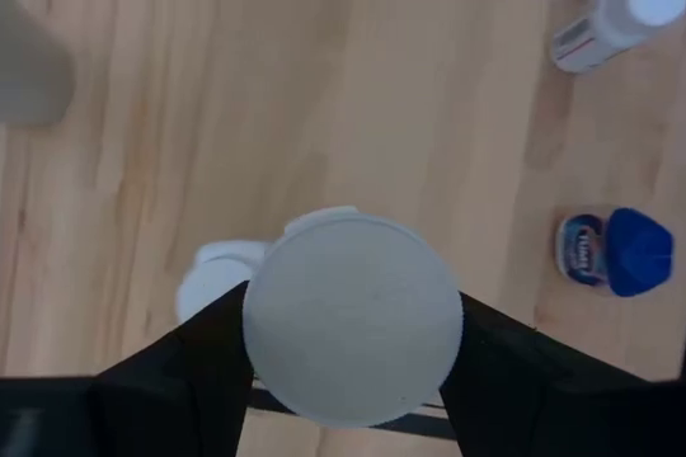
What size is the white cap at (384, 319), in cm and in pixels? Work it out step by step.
Physical span ≈ 4.4 cm
Endpoints: (244, 319), (461, 319)
Apparent span = 461 - 244 = 217 px
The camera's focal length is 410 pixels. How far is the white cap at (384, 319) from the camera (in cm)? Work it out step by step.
Distance from the camera = focal length × physical span / apparent span = 410 × 4.4 / 217 = 8.3 cm
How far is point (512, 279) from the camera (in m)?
0.396
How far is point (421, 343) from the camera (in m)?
0.080
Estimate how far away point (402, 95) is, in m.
0.389
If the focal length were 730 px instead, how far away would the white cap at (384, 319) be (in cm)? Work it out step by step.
Distance from the camera = focal length × physical span / apparent span = 730 × 4.4 / 217 = 14.8 cm
